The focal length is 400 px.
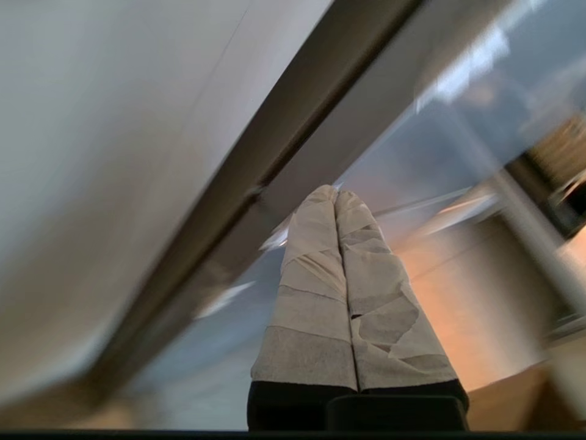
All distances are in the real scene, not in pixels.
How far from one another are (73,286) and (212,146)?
0.771ft

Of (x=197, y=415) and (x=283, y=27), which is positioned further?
(x=197, y=415)

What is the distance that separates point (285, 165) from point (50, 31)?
22.7 centimetres

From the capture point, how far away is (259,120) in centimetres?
37.2

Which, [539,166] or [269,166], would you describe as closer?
[269,166]

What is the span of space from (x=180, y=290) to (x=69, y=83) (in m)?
0.385

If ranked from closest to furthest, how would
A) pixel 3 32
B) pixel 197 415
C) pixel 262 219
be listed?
pixel 3 32 → pixel 262 219 → pixel 197 415

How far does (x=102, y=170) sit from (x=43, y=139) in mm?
56

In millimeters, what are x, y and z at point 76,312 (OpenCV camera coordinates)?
(-281, 119, 512)

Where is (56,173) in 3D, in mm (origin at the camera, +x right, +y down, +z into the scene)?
(-169, -32, 283)

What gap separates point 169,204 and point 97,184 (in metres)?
0.090

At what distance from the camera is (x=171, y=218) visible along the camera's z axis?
0.431 meters

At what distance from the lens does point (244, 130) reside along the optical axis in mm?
375

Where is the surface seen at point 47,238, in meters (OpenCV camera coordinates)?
(-0.209, 0.015, 0.337)

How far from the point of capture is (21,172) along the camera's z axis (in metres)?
0.265

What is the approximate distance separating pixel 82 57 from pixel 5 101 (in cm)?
4.8

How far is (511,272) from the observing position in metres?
2.453

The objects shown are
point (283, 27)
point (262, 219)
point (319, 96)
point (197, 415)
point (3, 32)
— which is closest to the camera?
point (3, 32)

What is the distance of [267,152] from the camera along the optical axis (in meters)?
0.391

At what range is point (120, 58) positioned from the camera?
9.24 inches

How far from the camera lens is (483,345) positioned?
188.8cm

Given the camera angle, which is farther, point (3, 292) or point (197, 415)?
point (197, 415)

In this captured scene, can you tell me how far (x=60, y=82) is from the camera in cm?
22.7
